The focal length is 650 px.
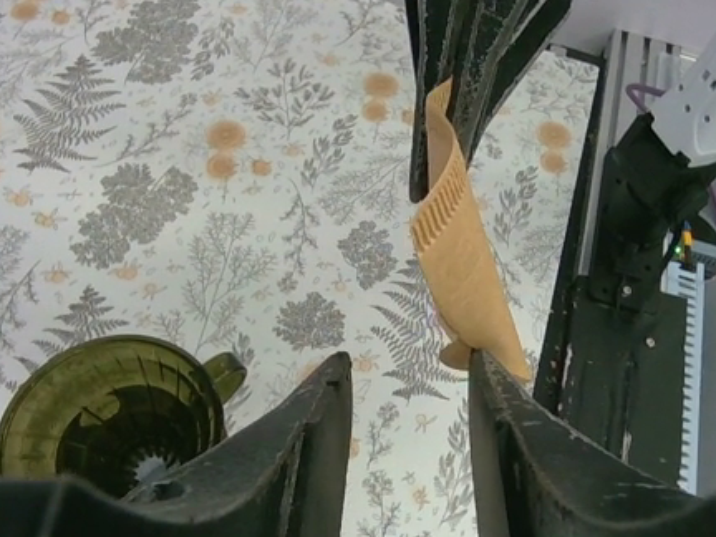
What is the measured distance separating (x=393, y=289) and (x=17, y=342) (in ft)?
1.057

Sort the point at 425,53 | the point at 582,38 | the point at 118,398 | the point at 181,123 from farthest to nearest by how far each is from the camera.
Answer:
the point at 582,38, the point at 181,123, the point at 118,398, the point at 425,53

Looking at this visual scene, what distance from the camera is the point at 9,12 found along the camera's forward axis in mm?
754

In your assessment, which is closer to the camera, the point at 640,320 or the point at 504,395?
the point at 504,395

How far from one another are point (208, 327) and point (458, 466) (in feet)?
0.806

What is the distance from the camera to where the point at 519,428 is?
94 millimetres

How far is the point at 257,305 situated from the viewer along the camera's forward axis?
23.28 inches

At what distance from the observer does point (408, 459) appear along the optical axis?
1.734 feet

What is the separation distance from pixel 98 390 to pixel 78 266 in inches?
10.65

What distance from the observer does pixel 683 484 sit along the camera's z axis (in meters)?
0.525

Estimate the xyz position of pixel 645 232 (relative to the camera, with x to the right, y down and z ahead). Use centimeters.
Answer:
(27.9, -3.5, 60.8)

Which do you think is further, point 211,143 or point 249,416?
point 211,143

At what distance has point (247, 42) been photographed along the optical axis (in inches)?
29.83

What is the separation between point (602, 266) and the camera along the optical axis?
624 mm

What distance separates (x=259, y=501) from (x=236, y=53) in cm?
73.9

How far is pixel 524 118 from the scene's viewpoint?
72.7cm

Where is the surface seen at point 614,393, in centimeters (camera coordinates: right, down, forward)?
(23.0, 11.3, 56.3)

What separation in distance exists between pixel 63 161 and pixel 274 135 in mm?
204

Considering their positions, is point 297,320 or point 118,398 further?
point 297,320

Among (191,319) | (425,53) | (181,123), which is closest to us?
(425,53)

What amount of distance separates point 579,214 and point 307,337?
0.319 metres

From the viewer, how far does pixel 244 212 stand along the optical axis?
640 mm

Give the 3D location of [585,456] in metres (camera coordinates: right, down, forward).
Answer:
(0.030, 0.025, 0.084)
